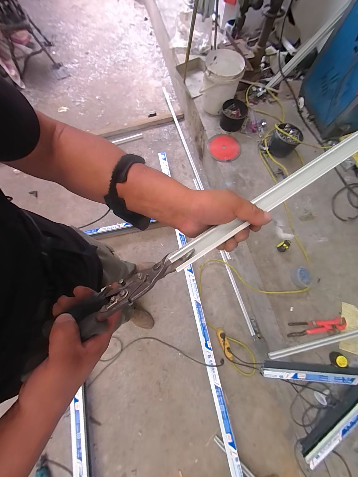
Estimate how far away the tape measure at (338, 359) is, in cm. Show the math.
Edges: (329, 355), (348, 364)
Actual size: about 9.4 cm
Apparent size = sqrt((348 - 329)^2 + (364 - 355)^2) = 21 px
Focal length: about 180 px
Distance from the camera = focal length * actual size / apparent size = 180 * 9.4 / 21 = 80.6 cm
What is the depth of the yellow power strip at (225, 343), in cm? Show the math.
Edges: (218, 328), (231, 361)
Actual size: about 20.7 cm
Apparent size = sqrt((231 - 218)^2 + (361 - 328)^2) = 35 px
Distance from the camera = focal length * actual size / apparent size = 180 * 20.7 / 35 = 106.5 cm
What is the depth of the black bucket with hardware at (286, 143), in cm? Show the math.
Edges: (297, 127), (271, 154)
Actual size: about 22.6 cm
Apparent size = sqrt((297 - 271)^2 + (154 - 127)^2) = 37 px
Distance from the camera = focal length * actual size / apparent size = 180 * 22.6 / 37 = 109.9 cm
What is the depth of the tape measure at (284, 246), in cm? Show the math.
Edges: (277, 249), (291, 243)
Actual size: about 7.9 cm
Apparent size = sqrt((291 - 277)^2 + (249 - 243)^2) = 15 px
Distance from the camera = focal length * actual size / apparent size = 180 * 7.9 / 15 = 94.8 cm
